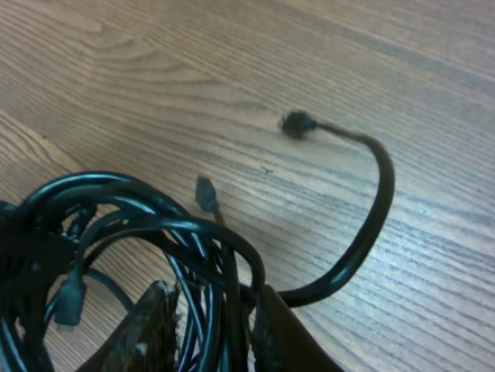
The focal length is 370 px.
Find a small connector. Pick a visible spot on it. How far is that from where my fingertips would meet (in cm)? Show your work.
Where the fingertips would meet: at (219, 301), depth ~ 9.5 cm
Small connector: at (299, 124), depth ~ 28.8 cm
Forward = object depth - fingertip depth = 28.8 - 9.5 = 19.3 cm
Right of the fingertips ~ 6.3 cm
Down from the fingertips ~ -6.9 cm
Distance = sqrt(forward**2 + right**2 + down**2) = sqrt(19.3**2 + 6.3**2 + (-6.9)**2) = 21.4 cm
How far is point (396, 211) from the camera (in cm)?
25.7
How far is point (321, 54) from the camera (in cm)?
29.9
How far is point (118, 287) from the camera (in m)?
0.282
